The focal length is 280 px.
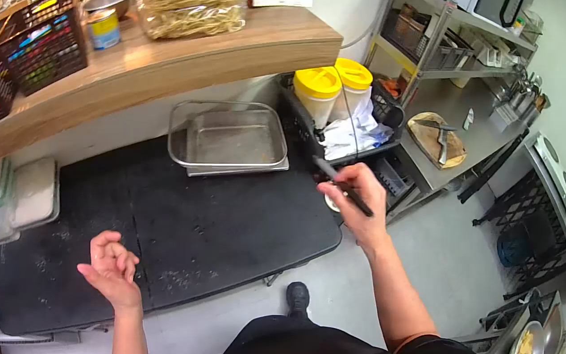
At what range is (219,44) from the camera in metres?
0.542

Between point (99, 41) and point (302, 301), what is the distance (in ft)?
4.683

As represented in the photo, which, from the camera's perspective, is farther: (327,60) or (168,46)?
(327,60)

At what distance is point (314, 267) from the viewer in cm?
142.4

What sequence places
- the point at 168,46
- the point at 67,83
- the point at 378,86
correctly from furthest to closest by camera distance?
the point at 378,86 → the point at 168,46 → the point at 67,83

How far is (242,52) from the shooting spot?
568mm

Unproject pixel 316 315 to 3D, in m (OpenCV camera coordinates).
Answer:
(0.207, 0.745, 1.362)

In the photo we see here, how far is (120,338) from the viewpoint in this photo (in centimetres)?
29.5

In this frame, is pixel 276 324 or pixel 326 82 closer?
pixel 276 324

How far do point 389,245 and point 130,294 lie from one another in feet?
1.246

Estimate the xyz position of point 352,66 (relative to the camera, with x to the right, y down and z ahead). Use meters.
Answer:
(0.285, -0.427, 0.994)

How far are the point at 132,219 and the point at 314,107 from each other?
2.346 ft

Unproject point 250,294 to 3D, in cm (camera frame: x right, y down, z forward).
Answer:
(-15.5, 63.1, 137.3)

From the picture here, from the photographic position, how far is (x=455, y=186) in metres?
1.927

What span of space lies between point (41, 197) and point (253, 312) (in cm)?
115.3

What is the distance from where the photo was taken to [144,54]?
481 mm

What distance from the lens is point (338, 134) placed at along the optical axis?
1073mm

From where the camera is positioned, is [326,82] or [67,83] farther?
[326,82]

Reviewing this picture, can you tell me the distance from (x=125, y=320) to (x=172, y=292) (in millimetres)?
393

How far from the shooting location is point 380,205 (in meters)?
0.364

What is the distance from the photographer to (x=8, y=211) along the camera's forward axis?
1.810ft

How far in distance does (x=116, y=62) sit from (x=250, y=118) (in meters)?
0.578

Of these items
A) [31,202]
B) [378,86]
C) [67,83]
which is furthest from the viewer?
[378,86]
